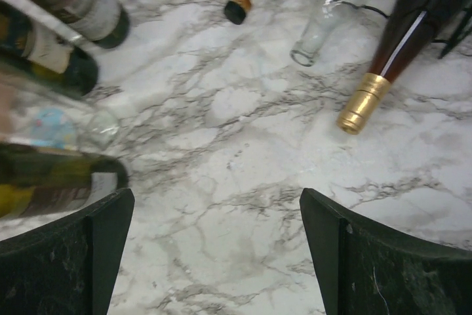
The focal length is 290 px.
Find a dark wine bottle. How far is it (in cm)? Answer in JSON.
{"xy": [18, 180], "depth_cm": 24.5}
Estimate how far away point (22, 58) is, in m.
0.319
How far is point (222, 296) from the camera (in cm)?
37.1
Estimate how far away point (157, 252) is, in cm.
39.6
